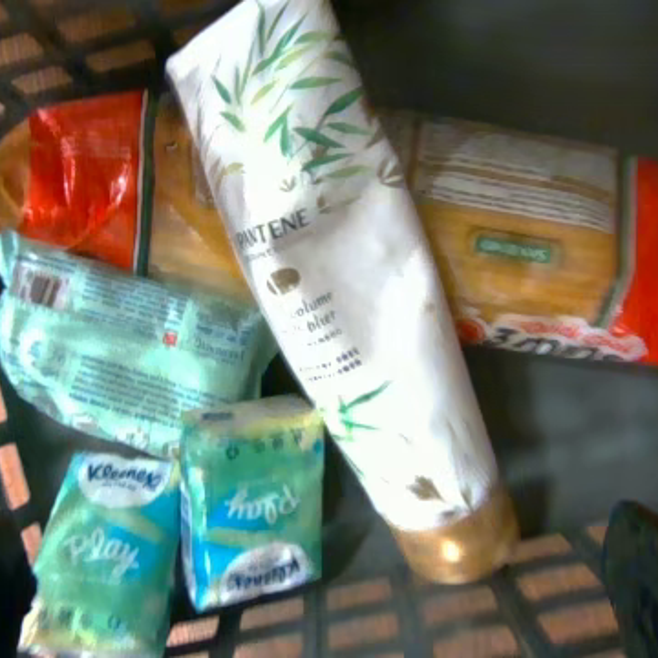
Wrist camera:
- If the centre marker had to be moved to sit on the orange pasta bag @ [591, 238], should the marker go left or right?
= right
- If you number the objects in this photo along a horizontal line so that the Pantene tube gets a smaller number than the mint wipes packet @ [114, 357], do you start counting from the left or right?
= right
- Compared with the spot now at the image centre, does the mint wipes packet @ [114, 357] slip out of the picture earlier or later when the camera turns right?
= earlier
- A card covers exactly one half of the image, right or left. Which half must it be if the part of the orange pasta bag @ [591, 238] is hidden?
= right
